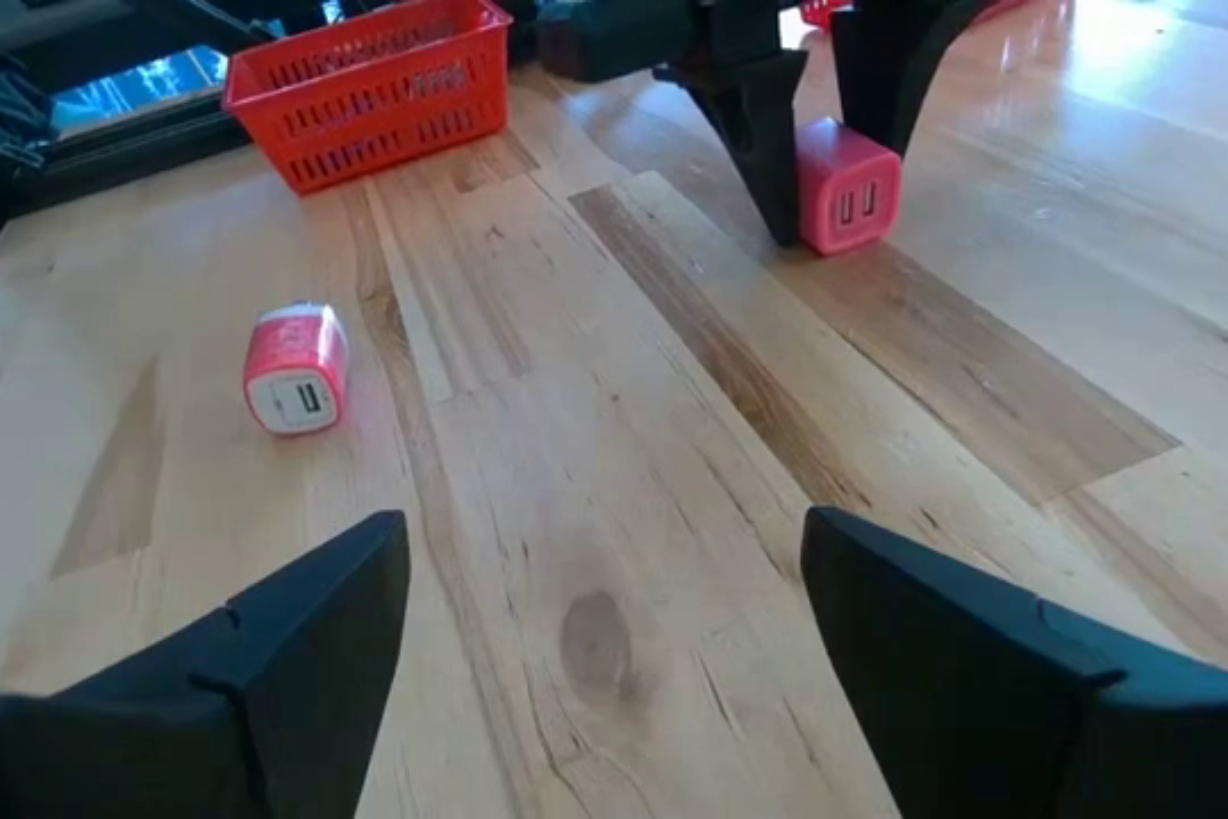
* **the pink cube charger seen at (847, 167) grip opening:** 3 centimeters
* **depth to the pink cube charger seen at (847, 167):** 25 centimeters
